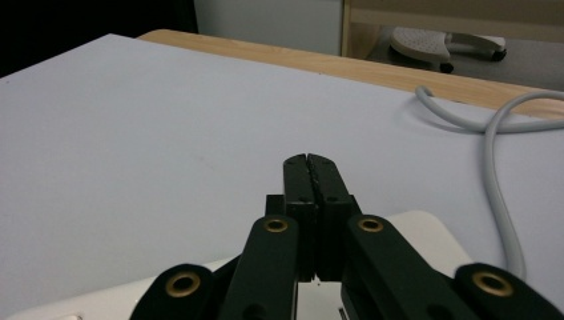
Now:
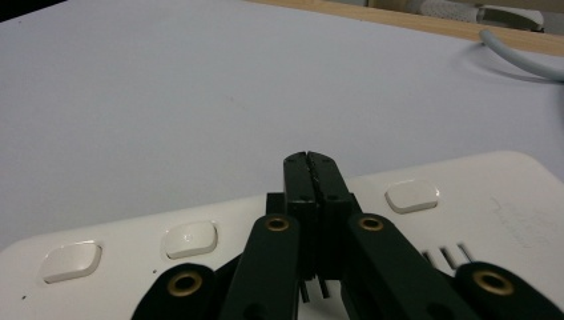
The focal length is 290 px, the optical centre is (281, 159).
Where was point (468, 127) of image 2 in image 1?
[401, 179]
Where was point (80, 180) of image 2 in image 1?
[64, 246]
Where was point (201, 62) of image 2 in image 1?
[175, 120]
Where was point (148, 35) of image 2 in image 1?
[128, 93]
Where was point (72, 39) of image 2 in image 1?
[57, 99]
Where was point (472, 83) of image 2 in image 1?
[409, 135]
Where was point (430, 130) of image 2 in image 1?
[369, 183]
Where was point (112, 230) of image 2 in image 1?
[90, 300]
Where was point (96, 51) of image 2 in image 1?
[79, 111]
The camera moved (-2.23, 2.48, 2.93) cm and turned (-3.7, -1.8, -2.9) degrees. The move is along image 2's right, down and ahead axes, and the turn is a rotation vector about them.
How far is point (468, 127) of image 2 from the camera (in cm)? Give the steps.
Same point in image 1: (401, 179)
Lens distortion: small
With the camera's turn undone = (401, 179) rotated by (3.7, 1.8, 2.9) degrees = (411, 167)
Shift in x = 411 - 468 = -57 px
Pixels from centre = 411 - 281 = 130 px
Depth = (focal length · move right - pixels from centre · move ahead) / shift = (290 · (-2.23) - 130 · 2.93) / (-57) = (-646.7 - 380.9) / (-57) = -1027.6 / (-57) = 18.0 cm
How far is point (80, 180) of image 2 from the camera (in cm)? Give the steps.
Same point in image 1: (64, 246)
Lens distortion: small
With the camera's turn undone = (64, 246) rotated by (3.7, 1.8, 2.9) degrees = (78, 214)
Shift in y = 214 - 180 = 34 px
Pixels from centre = 214 - 159 = 55 px
Depth = (focal length · move down - pixels from centre · move ahead) / shift = (290 · 2.48 - 55 · 2.93) / 34 = (719.2 - 161.15) / 34 = 558.05 / 34 = 16.4 cm
